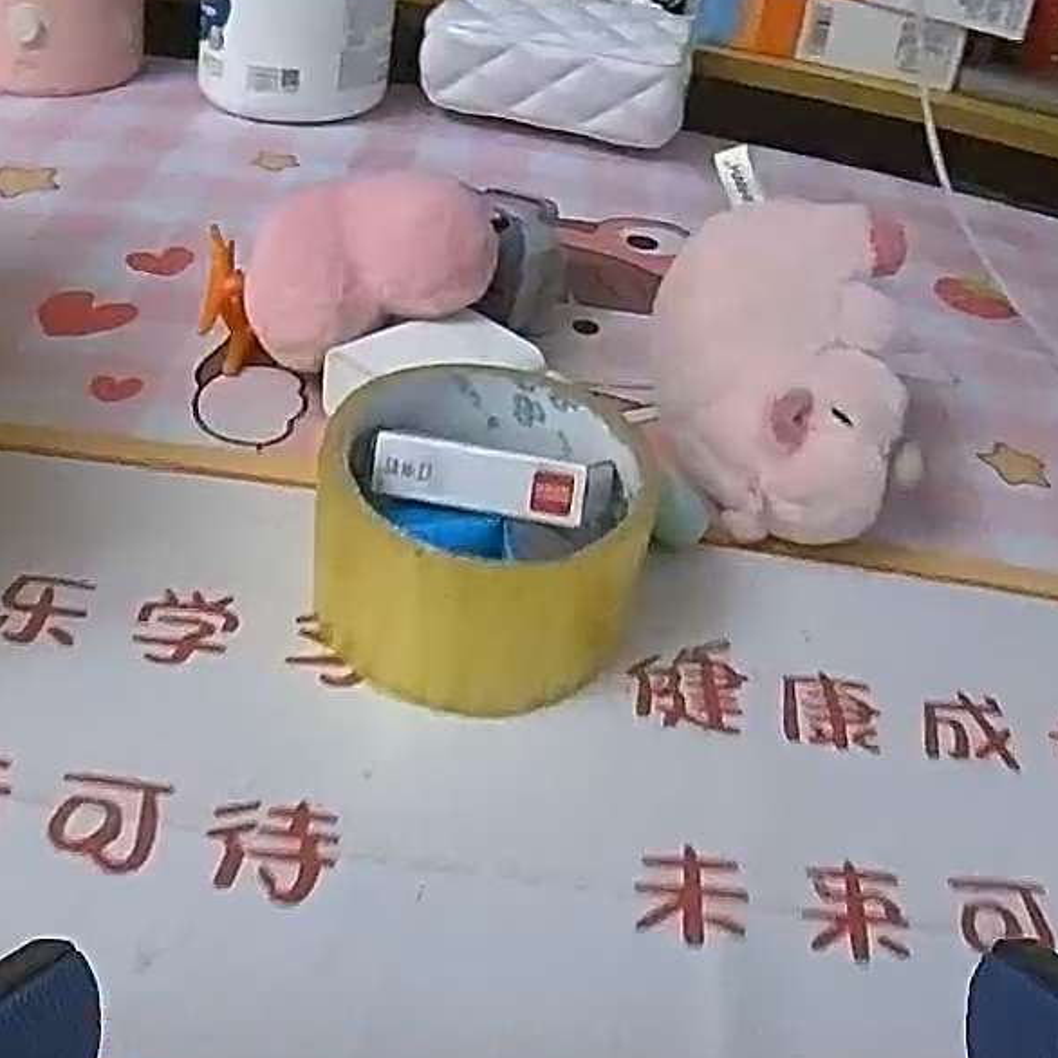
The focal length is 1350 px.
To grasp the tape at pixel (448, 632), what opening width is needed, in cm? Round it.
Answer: 8 cm.
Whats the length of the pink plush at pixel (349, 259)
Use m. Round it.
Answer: 0.08 m.
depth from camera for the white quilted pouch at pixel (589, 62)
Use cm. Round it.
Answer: 57 cm.
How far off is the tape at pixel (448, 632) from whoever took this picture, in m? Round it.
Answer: 0.30 m.
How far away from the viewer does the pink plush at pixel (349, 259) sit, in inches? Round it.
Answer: 15 in.
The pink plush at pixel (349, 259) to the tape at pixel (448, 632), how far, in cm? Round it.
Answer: 14 cm.
